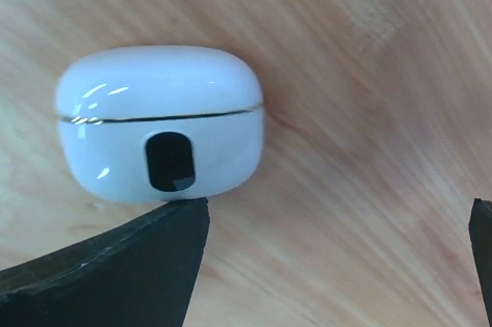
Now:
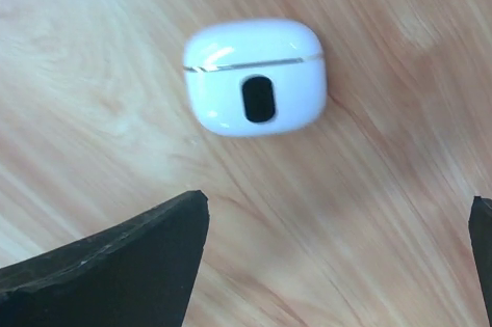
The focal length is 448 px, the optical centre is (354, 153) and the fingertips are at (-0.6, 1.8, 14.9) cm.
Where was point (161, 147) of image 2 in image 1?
[55, 221]
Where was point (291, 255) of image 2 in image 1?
[256, 303]
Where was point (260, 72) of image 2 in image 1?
[173, 128]
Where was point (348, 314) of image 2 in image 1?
out of view
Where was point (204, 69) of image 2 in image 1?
[91, 120]
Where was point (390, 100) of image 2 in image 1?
[349, 108]
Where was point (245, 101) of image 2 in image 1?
[152, 167]
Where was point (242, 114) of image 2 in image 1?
[148, 182]
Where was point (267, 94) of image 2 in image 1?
[184, 158]
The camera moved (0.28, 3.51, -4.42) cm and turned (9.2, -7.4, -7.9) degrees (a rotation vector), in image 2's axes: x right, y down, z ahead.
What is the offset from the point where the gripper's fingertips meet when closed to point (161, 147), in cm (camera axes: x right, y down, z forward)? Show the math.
Match in image 1: (55, 221)
Lens distortion: small
With the camera's turn undone = (55, 221) rotated by (-9.2, 7.4, 7.9) degrees = (114, 252)
Parallax in y = 252 - 147 = 105 px
Pixels from centre = 252 - 153 = 99 px
Depth = (focal length × move down - pixels from centre × move ahead) / parallax = (448 × 3.51 - 99 × (-4.42)) / 105 = (1572.48 - (-437.58)) / 105 = 2010.06 / 105 = 19.1 cm
Right of the camera = (x - centre x) × depth / focal length = (161 - 354) × 19.1 / 448 = -8.2 cm
Down from the camera = (y - centre y) × depth / focal length = (147 - 153) × 19.1 / 448 = -0.3 cm
Offset = (right, down, depth) - fingertips = (-8.2, -0.3, 19.1) - (-0.6, 1.8, 14.9) = (-7.6, -2.1, 4.2) cm
Between the fingers? no
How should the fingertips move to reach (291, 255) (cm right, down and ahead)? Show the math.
Match in image 1: (256, 303)
Lens distortion: small
With the camera's turn undone = (256, 303) rotated by (-9.2, 7.4, 7.9) degrees = (285, 371)
Parallax in y = 371 - 255 = 116 px
Pixels from centre = 371 - 153 = 218 px
Depth = (focal length × move down - pixels from centre × move ahead) / parallax = (448 × 3.51 - 218 × (-4.42)) / 116 = (1572.48 - (-963.56)) / 116 = 2536.04 / 116 = 21.9 cm
Right of the camera = (x - centre x) × depth / focal length = (291 - 354) × 21.9 / 448 = -3.1 cm
Down from the camera = (y - centre y) × depth / focal length = (255 - 153) × 21.9 / 448 = 5.0 cm
Offset = (right, down, depth) - fingertips = (-3.1, 5.0, 21.9) - (-0.6, 1.8, 14.9) = (-2.5, 3.2, 7.0) cm
Between the fingers? no
